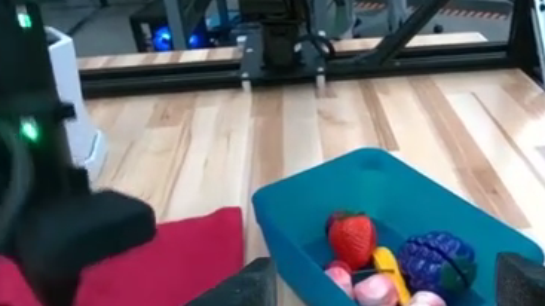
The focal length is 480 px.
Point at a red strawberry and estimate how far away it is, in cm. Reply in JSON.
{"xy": [352, 232], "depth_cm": 38.0}
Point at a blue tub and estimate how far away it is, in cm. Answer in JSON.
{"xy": [366, 181], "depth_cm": 43.2}
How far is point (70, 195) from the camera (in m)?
0.274
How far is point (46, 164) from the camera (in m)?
0.268
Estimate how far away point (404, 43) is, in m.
0.739
